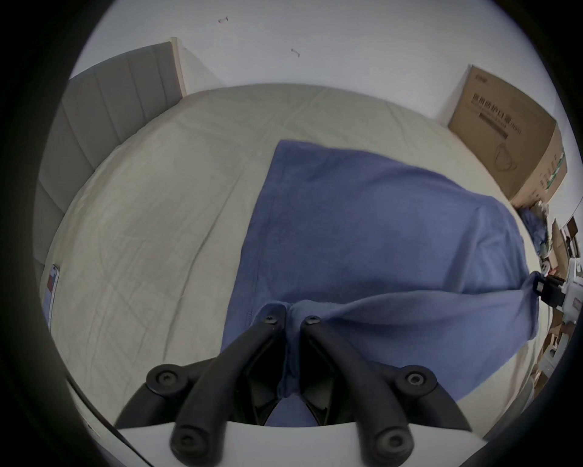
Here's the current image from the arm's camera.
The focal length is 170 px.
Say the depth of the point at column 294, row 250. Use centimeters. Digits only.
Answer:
15.0
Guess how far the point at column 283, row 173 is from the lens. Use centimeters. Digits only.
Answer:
20.5
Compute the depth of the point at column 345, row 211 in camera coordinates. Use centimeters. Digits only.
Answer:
17.8
